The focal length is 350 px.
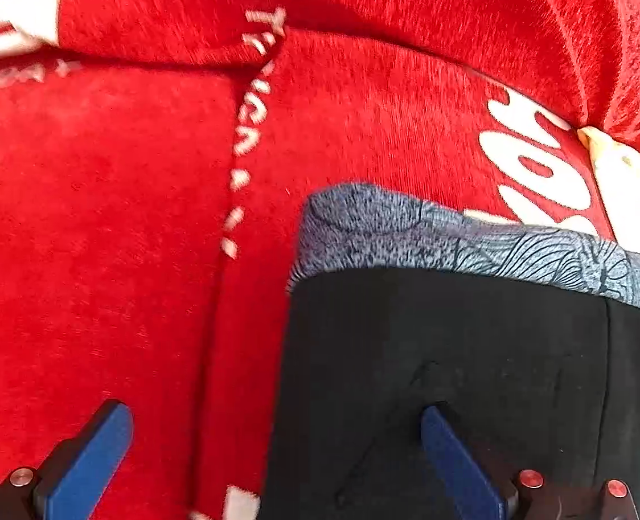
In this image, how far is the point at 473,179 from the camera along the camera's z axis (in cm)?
23.7

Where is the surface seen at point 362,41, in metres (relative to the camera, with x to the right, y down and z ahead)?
(0.043, -0.190, 0.261)

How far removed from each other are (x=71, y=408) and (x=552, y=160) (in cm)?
41.4

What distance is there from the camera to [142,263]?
0.638 feet

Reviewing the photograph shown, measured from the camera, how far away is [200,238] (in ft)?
0.700

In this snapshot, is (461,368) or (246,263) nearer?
(461,368)

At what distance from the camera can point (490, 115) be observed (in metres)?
0.269

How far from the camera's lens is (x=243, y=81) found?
26.8cm

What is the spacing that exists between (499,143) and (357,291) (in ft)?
0.717

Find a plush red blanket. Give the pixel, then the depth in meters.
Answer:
[44,255], 0.172 meters

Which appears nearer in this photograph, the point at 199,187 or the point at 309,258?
the point at 309,258

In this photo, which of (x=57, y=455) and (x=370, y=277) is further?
(x=370, y=277)

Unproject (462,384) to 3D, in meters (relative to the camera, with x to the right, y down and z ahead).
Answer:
(0.055, 0.045, 0.118)

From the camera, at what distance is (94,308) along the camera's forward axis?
0.575 ft

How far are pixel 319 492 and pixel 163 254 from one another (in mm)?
162

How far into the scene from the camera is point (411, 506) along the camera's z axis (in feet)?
0.341

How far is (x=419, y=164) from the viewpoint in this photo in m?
0.238

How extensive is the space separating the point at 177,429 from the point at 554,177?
0.346 metres
